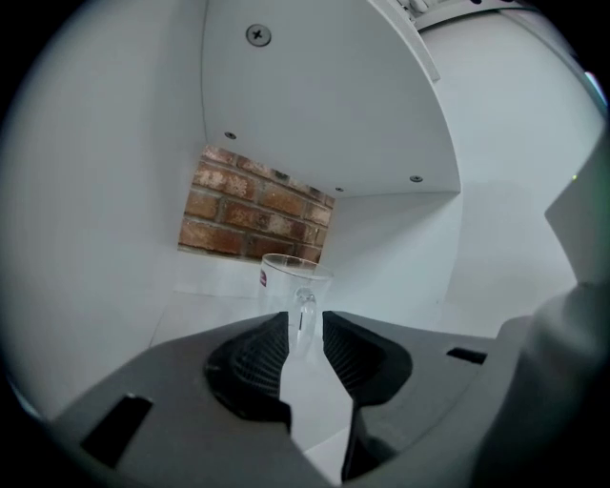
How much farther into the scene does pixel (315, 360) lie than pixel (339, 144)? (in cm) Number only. 2.4
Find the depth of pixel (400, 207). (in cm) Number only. 17.8
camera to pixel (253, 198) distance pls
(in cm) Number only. 29.5
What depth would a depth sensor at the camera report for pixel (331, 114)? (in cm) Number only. 9.0
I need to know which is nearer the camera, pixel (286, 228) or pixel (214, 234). pixel (214, 234)
